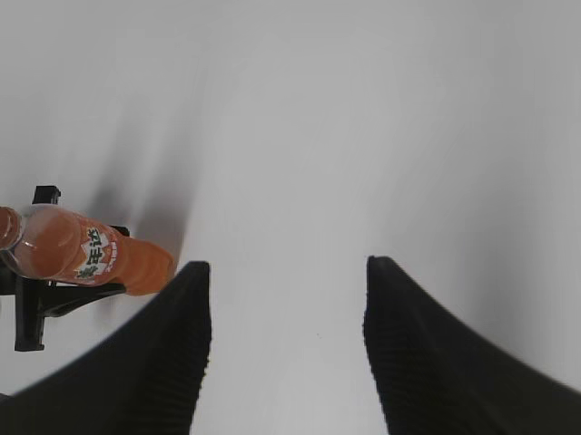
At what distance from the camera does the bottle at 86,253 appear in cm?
About 37.7 cm.
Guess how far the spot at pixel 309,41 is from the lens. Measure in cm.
About 56.9 cm.
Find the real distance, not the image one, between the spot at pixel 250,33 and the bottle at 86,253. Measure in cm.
About 36.0 cm.
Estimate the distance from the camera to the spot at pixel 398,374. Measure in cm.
About 9.1 cm.
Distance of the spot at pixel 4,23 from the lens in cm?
About 69.5 cm.
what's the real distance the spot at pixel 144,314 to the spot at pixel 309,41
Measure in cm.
About 53.3 cm.
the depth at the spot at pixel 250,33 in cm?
About 59.1 cm.
